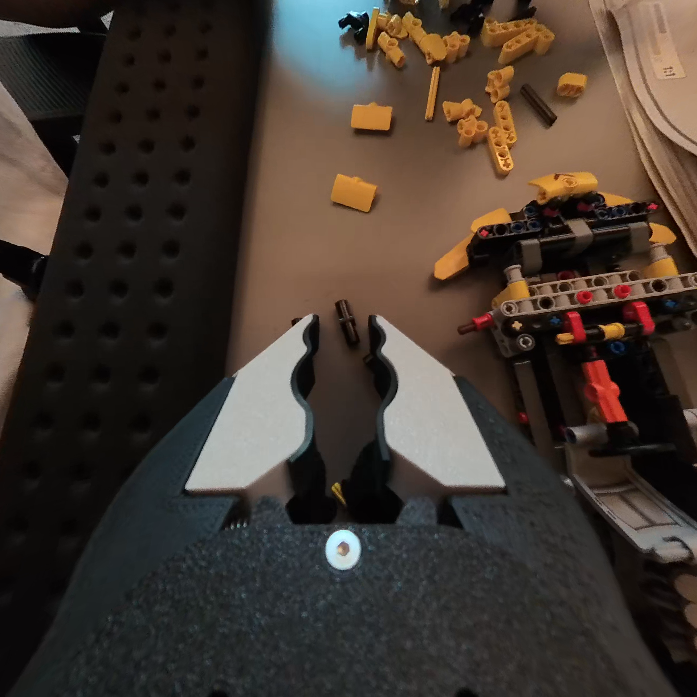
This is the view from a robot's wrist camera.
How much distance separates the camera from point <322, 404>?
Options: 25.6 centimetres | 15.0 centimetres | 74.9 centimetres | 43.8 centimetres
15.0 centimetres

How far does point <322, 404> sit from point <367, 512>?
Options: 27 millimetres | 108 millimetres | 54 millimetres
54 millimetres

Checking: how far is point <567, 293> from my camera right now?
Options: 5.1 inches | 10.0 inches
5.1 inches

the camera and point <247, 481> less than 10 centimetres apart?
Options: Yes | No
Yes

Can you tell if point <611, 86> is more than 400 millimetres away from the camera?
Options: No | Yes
No

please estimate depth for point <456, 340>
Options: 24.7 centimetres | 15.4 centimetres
15.4 centimetres

